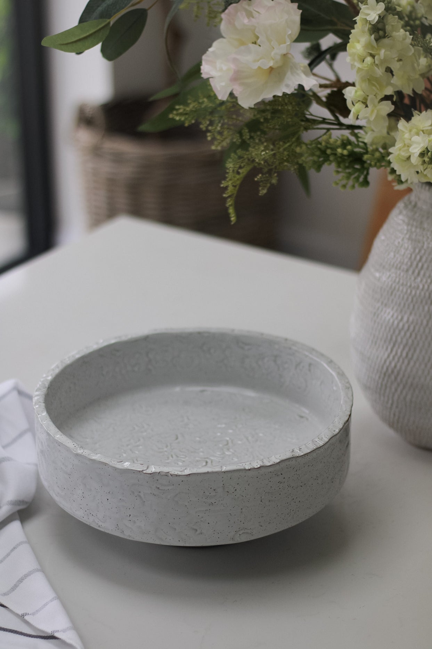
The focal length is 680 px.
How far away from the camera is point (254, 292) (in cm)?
99

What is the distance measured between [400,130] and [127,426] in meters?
0.34

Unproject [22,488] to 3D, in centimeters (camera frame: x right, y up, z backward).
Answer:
(-16, -14, -57)

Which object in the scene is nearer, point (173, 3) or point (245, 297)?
point (173, 3)

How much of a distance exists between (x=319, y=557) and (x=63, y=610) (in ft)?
0.65

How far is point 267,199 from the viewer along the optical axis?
2.43 meters

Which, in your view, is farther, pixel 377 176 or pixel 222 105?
pixel 377 176

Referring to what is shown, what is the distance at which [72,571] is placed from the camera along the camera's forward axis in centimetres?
52

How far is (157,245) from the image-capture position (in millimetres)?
1160

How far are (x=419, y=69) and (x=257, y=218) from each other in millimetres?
1917

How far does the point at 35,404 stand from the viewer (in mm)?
532

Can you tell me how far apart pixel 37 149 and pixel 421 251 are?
7.53 ft

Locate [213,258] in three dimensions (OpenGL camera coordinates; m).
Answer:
(0.00, 0.11, -1.11)

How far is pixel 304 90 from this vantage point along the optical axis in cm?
60

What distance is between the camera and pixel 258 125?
62 centimetres

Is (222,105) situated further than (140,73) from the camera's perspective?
No

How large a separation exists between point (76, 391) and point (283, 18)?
1.18ft

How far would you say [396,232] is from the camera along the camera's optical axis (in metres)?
0.61

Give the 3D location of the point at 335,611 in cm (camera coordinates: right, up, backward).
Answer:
(8, -20, -48)

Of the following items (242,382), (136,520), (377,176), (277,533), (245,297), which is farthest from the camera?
(377,176)

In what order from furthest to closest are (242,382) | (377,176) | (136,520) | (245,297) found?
(377,176), (245,297), (242,382), (136,520)

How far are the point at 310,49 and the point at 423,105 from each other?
0.45ft

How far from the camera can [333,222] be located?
2.66 m
